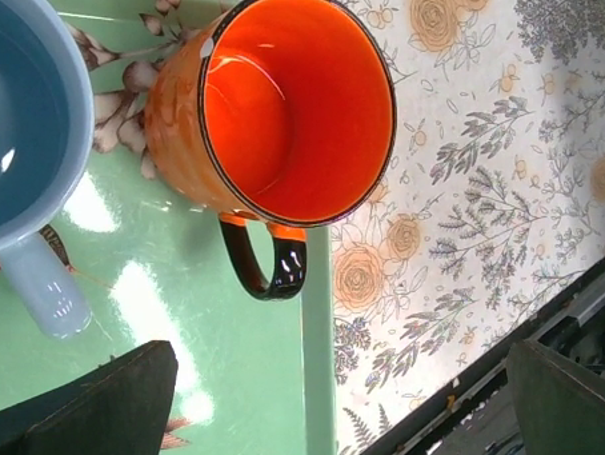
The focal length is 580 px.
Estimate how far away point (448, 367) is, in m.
0.409
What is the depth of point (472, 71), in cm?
38.5
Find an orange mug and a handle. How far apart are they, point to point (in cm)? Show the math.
Orange mug: at (269, 99), depth ≈ 29.5 cm
Handle: at (41, 280), depth ≈ 18.4 cm
Difference across the image ≈ 10.8 cm
Depth difference = 29.5 - 18.4 = 11.1 cm
Total distance = sqrt(difference across the image^2 + depth difference^2) = sqrt(10.8^2 + 11.1^2) = 15.5 cm
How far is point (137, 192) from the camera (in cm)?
27.0
